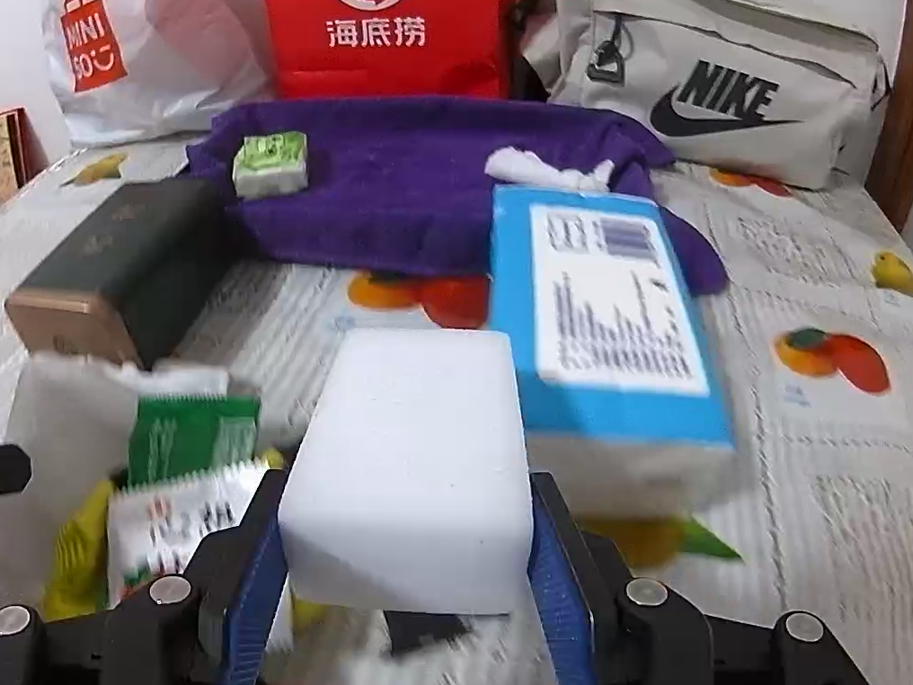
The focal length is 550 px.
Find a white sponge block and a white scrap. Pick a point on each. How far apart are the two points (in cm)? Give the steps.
White sponge block: pixel (412, 470), depth ≈ 11.0 cm
White scrap: pixel (546, 171), depth ≈ 35.4 cm
Offset across the image ≈ 17.0 cm
Depth offset = 35.4 - 11.0 = 24.4 cm
Straight-line distance = sqrt(offset across the image^2 + depth offset^2) = sqrt(17.0^2 + 24.4^2) = 29.7 cm
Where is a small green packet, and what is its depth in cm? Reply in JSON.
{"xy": [270, 166], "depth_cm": 38.7}
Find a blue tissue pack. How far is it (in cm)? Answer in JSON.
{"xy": [614, 326], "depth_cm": 19.8}
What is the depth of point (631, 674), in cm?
6.2
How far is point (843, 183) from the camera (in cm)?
43.4
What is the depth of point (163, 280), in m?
0.261
